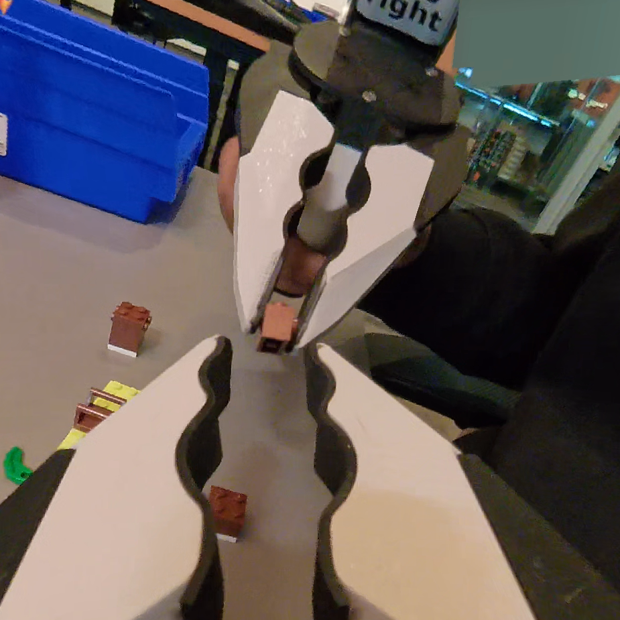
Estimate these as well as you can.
[request] What is the distance between the camera and the spot at 260,427?
1. 5.1 inches
2. 24.1 inches
3. 11.1 inches
4. 2.4 inches
[reply] 3. 11.1 inches
[request] From the camera's point of view, which is nearer: the spot at 299,614 or the spot at 148,198?
1. the spot at 299,614
2. the spot at 148,198
[reply] 1. the spot at 299,614
[request] In terms of distance to the camera, which is greater: the spot at 502,401 or the spot at 227,566?
1. the spot at 502,401
2. the spot at 227,566
[reply] 1. the spot at 502,401
[request] Tell me how far it is between the spot at 502,401 and the spot at 260,427.
1. 23.1 inches
2. 49.4 inches
3. 10.8 inches
[reply] 3. 10.8 inches
[request] Could you estimate how far the spot at 42,256 is from the camera?
1. 13.7 inches
2. 24.9 inches
[reply] 1. 13.7 inches
[request] How far does the camera sit from the spot at 368,220?
1. 7.4 inches
2. 5.0 inches
3. 11.0 inches
4. 16.3 inches
[reply] 1. 7.4 inches
